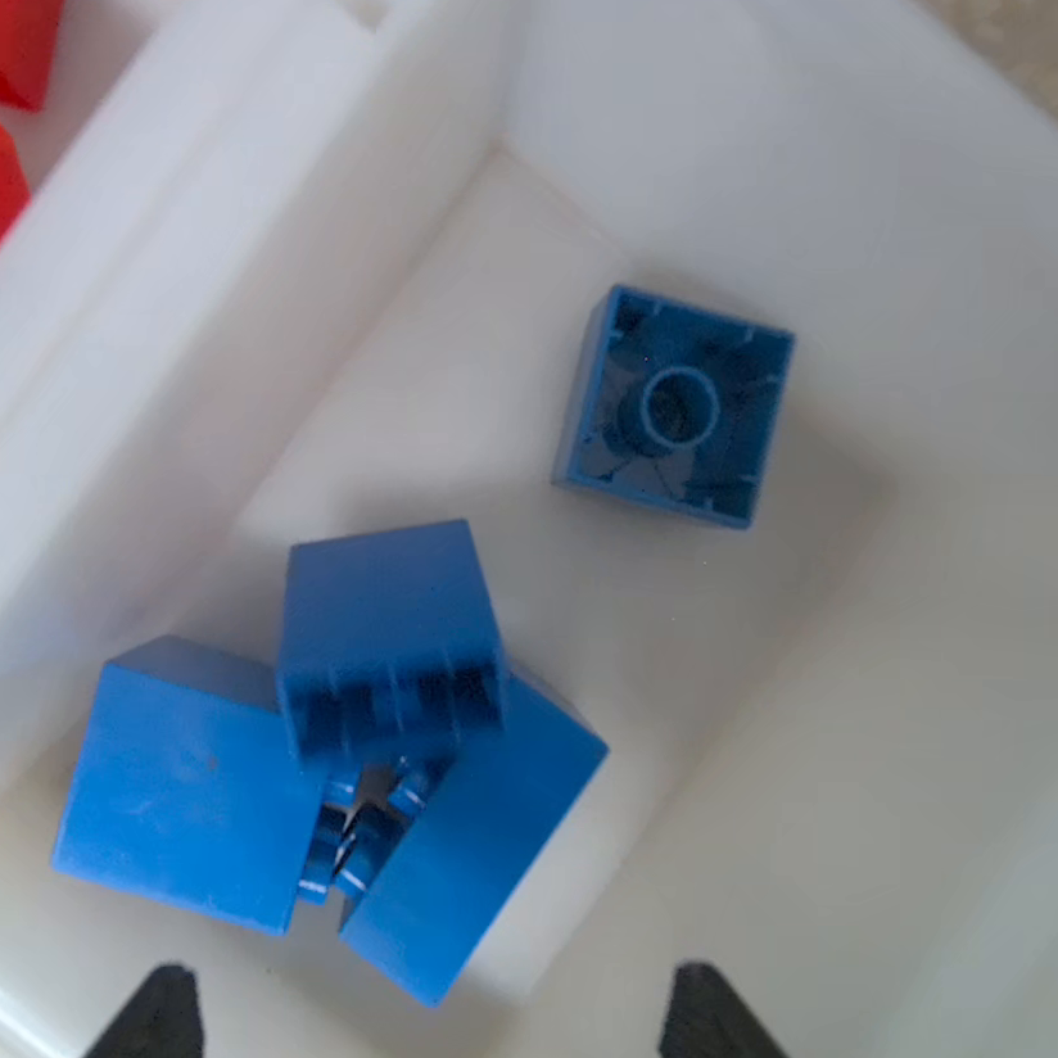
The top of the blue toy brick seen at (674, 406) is 2.5 cm above the table.
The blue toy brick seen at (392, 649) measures 3.2 cm across.
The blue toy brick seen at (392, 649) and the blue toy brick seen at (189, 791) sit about 4.0 cm from each other.
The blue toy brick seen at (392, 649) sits 12.5 cm from the camera.
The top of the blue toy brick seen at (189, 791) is 3.7 cm above the table.
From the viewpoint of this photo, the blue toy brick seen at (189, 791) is 13.5 cm away.
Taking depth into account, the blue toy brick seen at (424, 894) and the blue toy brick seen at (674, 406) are 8.8 cm apart.
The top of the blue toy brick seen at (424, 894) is 3.6 cm above the table.
